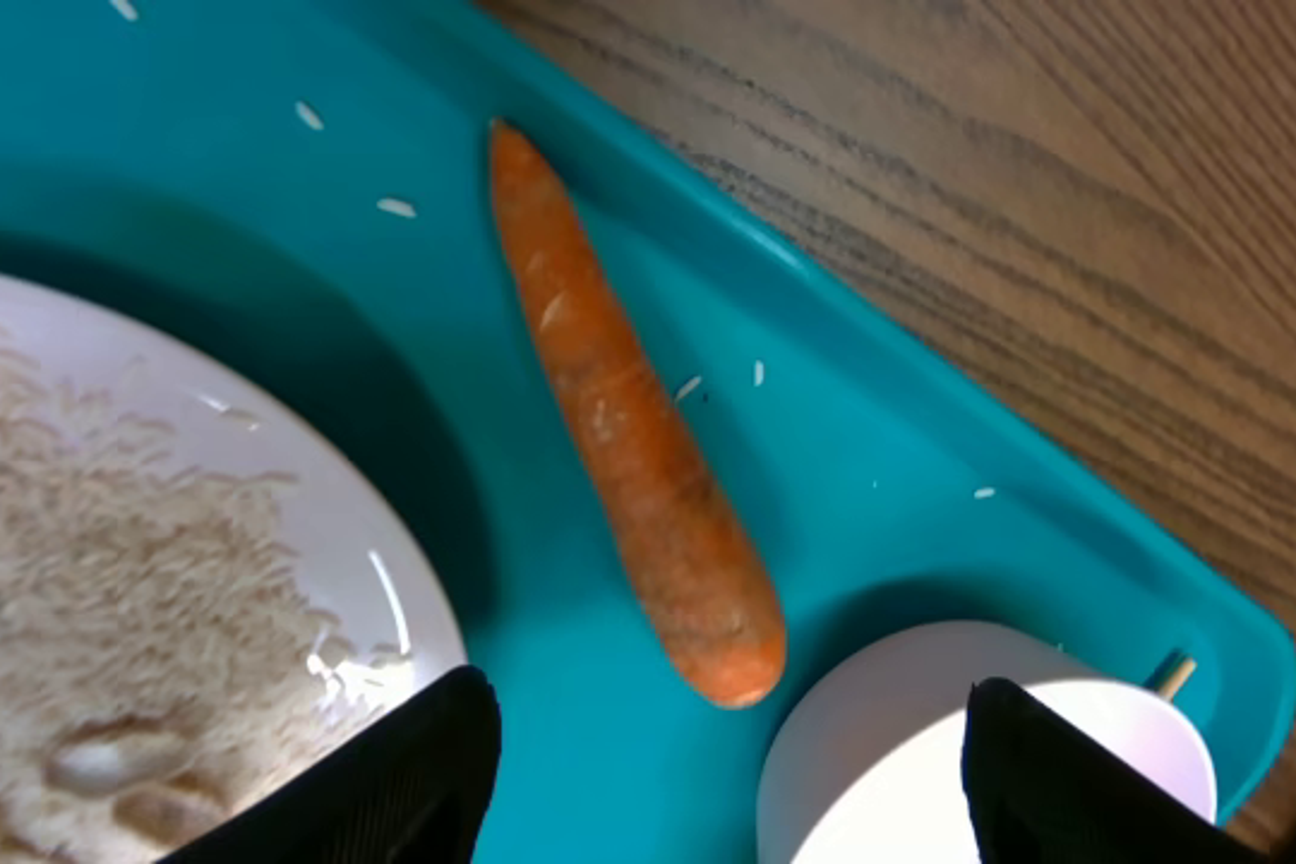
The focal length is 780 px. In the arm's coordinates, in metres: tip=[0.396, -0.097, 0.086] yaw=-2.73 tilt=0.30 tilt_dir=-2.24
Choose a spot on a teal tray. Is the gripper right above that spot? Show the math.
Teal tray: pixel (164, 200)
Where the gripper would land: (642, 503)
Error right in the image ~ -0.081 m
Error up in the image ~ 0.057 m
Image right, in the arm's axes = (cos(yaw), sin(yaw)) = (cos(-2.73), sin(-2.73)) = (-0.916, -0.400)
Image up, in the arm's axes = (-sin(yaw), cos(yaw)) = (0.400, -0.916)
Move = error right * image right + error up * image up = -0.081 * (-0.916, -0.400) + 0.057 * (0.400, -0.916) = (0.097, -0.020) m
Goal = tip + move = (0.396, -0.097) + (0.097, -0.020) = (0.493, -0.117) m
Length of the move = sqrt(0.097**2 + (-0.020)**2) = 0.099 m
Lined up (within 0.02 m)? 0.099 >= 0.02, so no
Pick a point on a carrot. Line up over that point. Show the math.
Carrot: pixel (697, 574)
Where the gripper would land: (642, 503)
Error right in the image ~ 0.011 m
Error up in the image ~ -0.016 m
Image right, in the arm's axes = (cos(yaw), sin(yaw)) = (cos(-2.73), sin(-2.73)) = (-0.916, -0.400)
Image up, in the arm's axes = (-sin(yaw), cos(yaw)) = (0.400, -0.916)
Move = error right * image right + error up * image up = 0.011 * (-0.916, -0.400) + (-0.016) * (0.400, -0.916) = (-0.016, 0.010) m
Goal = tip + move = (0.396, -0.097) + (-0.016, 0.010) = (0.380, -0.087) m
Length of the move = sqrt((-0.016)**2 + 0.010**2) = 0.019 m
Lined up before the move (within 0.02 m)? 0.019 < 0.02, so yes
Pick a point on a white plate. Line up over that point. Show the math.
White plate: pixel (361, 567)
Where the gripper would land: (642, 503)
Error right in the image ~ -0.056 m
Error up in the image ~ -0.017 m
Image right, in the arm's axes = (cos(yaw), sin(yaw)) = (cos(-2.73), sin(-2.73)) = (-0.916, -0.400)
Image up, in the arm's axes = (-sin(yaw), cos(yaw)) = (0.400, -0.916)
Move = error right * image right + error up * image up = -0.056 * (-0.916, -0.400) + (-0.017) * (0.400, -0.916) = (0.044, 0.038) m
Goal = tip + move = (0.396, -0.097) + (0.044, 0.038) = (0.440, -0.059) m
Length of the move = sqrt(0.044**2 + 0.038**2) = 0.058 m
Lined up before the move (within 0.02 m)? 0.058 >= 0.02, so no
